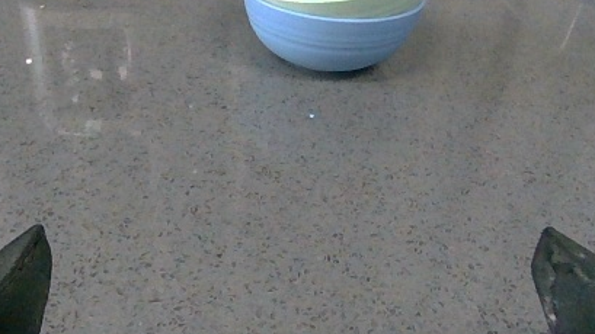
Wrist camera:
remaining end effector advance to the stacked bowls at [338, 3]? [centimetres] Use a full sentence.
Along the gripper's pointing direction, the stacked bowls at [338, 3] lies ahead of the fingertips by 28.2 centimetres.
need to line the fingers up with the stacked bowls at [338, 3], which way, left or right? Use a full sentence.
Relative to my fingers, the stacked bowls at [338, 3] is on my right.
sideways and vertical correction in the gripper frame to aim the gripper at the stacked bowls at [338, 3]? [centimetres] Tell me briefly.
The gripper should go 5.9 centimetres right and 4.8 centimetres down.
